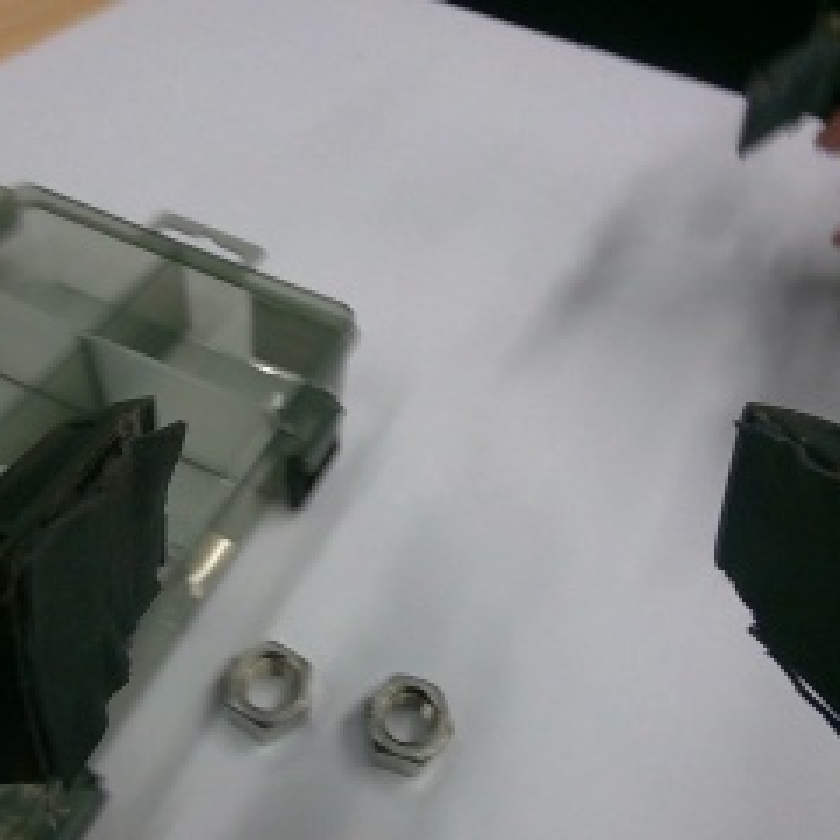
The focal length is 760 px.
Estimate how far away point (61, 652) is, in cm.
6.9
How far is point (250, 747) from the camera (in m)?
0.193
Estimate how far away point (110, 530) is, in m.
0.080
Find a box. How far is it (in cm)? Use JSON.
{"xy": [320, 330], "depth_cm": 24.0}
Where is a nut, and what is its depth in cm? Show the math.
Location: (267, 687)
Edge pixels: (266, 642), (266, 740)
Size in pixels = 740 - 642 = 98 px
Real size ≈ 2.4 cm
Depth = focal length · real size / size in pixels = 760 · 2.4 / 98 = 18.6 cm
